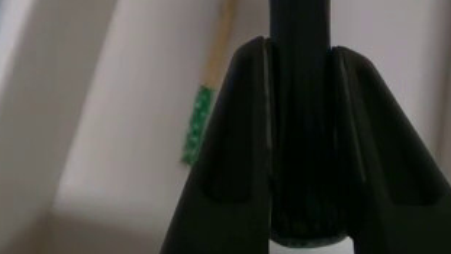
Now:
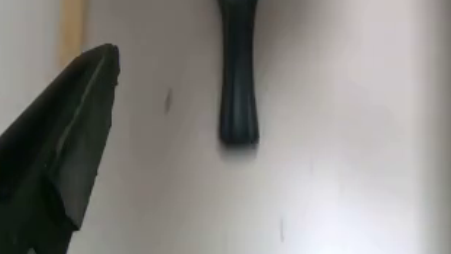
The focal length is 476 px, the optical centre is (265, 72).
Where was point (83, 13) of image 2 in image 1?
[220, 58]
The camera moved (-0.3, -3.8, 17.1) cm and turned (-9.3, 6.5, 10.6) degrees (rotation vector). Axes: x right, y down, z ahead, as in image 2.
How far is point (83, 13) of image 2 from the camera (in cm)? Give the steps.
Match in image 1: (220, 58)
Lens distortion: small
Without the rotation = (220, 58) rotated by (9.3, -6.5, -10.6) degrees = (154, -7)
Parallax in x = 154 - 83 = 71 px
Pixels from centre = 154 - 265 = -111 px
Depth = (focal length * move right - pixels from centre * move ahead) / parallax = (476 * (-0.3) - (-111) * 17.1) / 71 = (-142.8 - (-1898.1)) / 71 = 1755.3 / 71 = 24.7 cm
